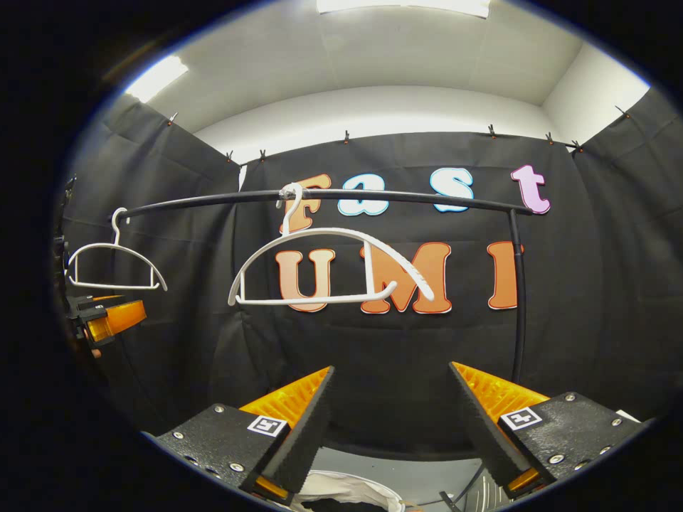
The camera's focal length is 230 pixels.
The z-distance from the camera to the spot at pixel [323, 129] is 1.472 metres.
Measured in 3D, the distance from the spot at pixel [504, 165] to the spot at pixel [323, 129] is 1.278 metres.
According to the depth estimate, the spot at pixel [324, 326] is 0.994 metres from the camera.
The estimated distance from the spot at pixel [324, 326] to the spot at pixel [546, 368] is 1.110 metres.
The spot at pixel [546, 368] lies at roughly 0.599 metres from the camera.
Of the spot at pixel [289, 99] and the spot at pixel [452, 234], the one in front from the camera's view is the spot at pixel [452, 234].
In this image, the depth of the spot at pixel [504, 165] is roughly 0.876 metres.
